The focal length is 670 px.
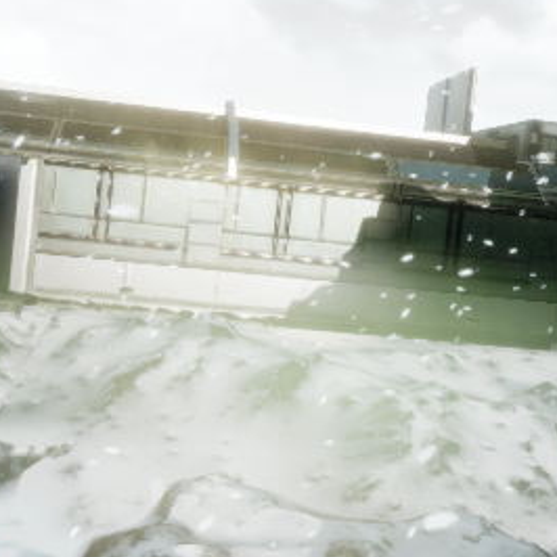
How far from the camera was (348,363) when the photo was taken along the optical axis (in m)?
11.5

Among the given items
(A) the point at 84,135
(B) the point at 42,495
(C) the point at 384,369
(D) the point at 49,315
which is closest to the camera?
(B) the point at 42,495

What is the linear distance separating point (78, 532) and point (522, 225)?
35.9ft

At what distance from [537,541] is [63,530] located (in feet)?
16.6

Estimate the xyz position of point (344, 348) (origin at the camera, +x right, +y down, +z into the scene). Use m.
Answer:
(1.20, 1.26, 12.76)

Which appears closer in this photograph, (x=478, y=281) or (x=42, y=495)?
(x=42, y=495)

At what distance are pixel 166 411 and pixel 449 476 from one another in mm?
3675

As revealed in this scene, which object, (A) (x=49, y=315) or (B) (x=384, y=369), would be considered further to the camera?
(A) (x=49, y=315)

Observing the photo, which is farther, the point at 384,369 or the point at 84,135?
the point at 84,135

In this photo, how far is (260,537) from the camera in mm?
7016

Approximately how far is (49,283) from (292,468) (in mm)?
6900

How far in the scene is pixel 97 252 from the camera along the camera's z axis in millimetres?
13097

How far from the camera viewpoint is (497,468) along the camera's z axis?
8675 mm

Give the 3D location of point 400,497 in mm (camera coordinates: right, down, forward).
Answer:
(1387, 2487, 8066)

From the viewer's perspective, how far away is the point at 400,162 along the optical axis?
48.7ft

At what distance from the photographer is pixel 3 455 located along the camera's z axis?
7858 mm

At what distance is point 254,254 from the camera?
44.5 ft

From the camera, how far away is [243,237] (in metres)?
13.5

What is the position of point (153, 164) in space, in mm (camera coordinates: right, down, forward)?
(-2569, -2361, 13409)

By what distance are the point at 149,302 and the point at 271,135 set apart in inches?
201

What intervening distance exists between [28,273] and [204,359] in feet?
16.1

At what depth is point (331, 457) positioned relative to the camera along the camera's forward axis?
8669 mm

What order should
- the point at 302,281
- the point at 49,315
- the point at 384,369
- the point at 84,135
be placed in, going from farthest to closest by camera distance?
1. the point at 84,135
2. the point at 302,281
3. the point at 49,315
4. the point at 384,369
